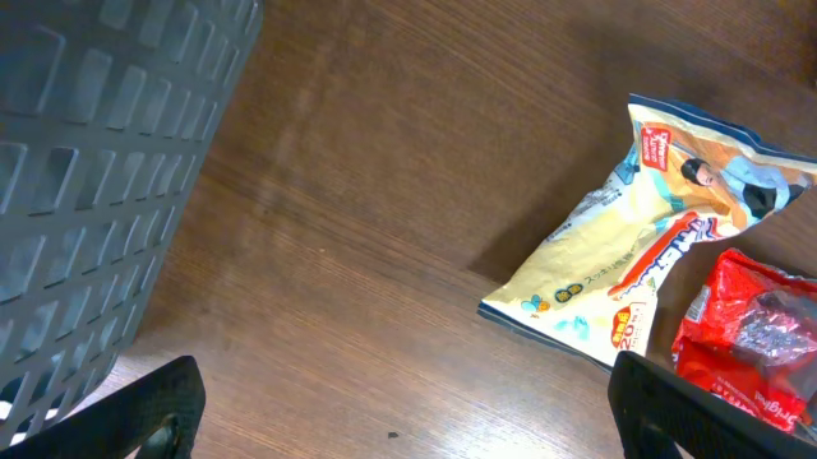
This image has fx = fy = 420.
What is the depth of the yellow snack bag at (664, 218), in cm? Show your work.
True size ≈ 17.9 cm
Edges: (569, 349), (734, 124)
Size in the image = √((734 - 569)² + (349 - 124)²) = 279 px
Depth = focal length · true size / size in the image = 420 · 17.9 / 279 = 26.9 cm
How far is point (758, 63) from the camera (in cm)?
31.1
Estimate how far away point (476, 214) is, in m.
0.319
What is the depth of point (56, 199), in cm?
15.3
